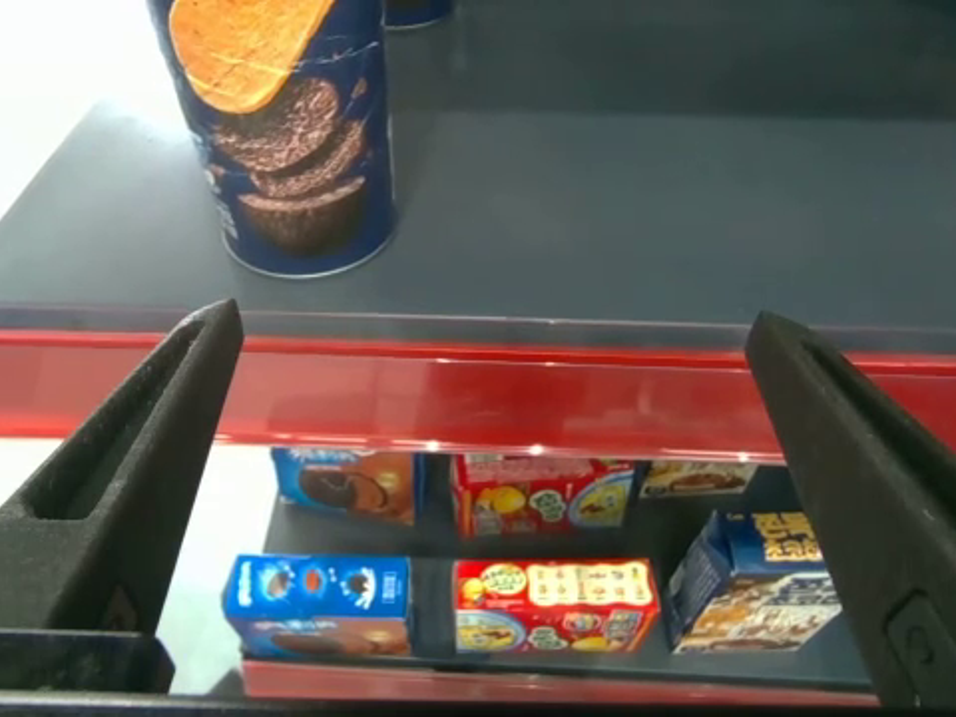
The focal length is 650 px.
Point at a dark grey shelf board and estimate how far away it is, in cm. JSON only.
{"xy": [688, 162], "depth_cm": 27.4}
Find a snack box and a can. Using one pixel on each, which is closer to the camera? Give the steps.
Snack box: pixel (550, 606), depth ≈ 46.3 cm
Can: pixel (275, 70), depth ≈ 18.0 cm
Compare the depths: 18.0 < 46.3
Answer: can
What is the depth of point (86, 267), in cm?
23.8
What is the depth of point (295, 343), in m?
0.219
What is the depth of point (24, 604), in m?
0.069
